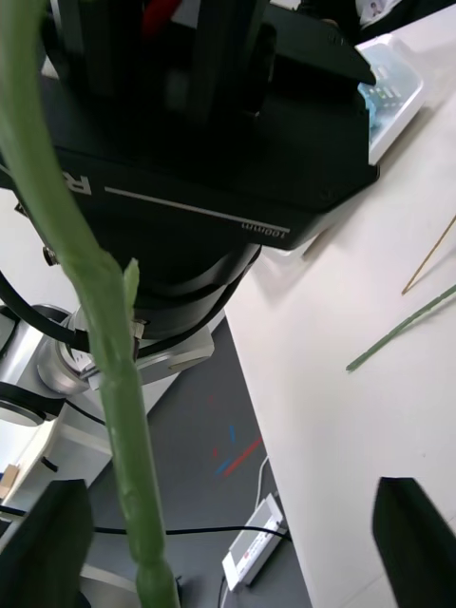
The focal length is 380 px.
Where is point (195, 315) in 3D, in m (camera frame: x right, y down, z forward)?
(-0.014, 0.005, 0.183)

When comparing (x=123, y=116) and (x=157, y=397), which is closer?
(x=123, y=116)

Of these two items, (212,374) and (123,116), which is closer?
(123,116)

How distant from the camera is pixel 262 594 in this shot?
1293mm

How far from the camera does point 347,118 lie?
0.102 m

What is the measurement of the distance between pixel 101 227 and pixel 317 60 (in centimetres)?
7.9

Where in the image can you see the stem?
(104, 332)

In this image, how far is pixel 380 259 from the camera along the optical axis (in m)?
0.487

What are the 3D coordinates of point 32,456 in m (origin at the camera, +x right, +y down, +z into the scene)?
(-1.347, 1.071, 2.618)

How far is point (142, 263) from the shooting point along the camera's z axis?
0.423 feet

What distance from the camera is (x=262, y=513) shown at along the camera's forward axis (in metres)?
1.388

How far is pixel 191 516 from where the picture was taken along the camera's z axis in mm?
1881

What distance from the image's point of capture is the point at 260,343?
644 mm

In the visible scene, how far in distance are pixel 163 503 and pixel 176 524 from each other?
0.248 m

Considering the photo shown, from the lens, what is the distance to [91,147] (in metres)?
0.084

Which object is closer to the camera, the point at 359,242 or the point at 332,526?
the point at 332,526

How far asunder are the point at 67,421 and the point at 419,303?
9.697ft

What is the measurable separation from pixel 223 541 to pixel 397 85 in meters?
1.715
